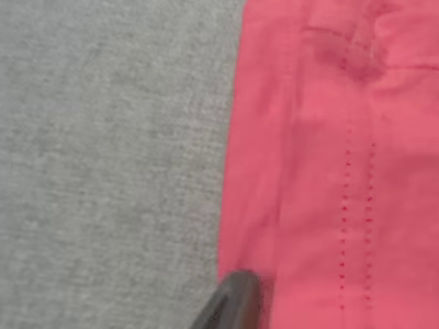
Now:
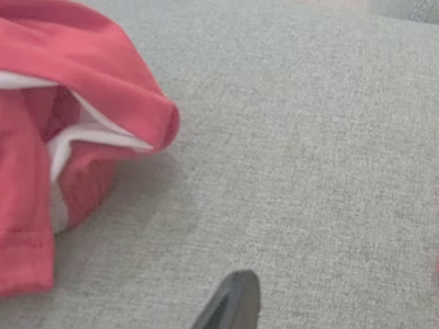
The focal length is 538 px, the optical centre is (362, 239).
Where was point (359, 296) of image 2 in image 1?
[9, 210]
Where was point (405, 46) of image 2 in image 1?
out of view
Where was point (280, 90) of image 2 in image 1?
out of view
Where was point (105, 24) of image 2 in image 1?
out of view
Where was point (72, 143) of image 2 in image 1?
out of view
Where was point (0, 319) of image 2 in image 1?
out of view
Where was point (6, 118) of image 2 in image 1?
out of view
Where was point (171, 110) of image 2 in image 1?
out of view
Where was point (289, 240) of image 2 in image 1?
out of view
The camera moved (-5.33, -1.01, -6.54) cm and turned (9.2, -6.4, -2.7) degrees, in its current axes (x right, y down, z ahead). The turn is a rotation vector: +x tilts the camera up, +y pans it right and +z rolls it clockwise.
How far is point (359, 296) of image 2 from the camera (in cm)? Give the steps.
In image 1: (9, 210)
Lens distortion: too large to triangulate
Depth by eye: about 17.0 cm
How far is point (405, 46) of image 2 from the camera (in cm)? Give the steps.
In image 1: out of view, so can't triangulate
Depth by eye: about 31.3 cm
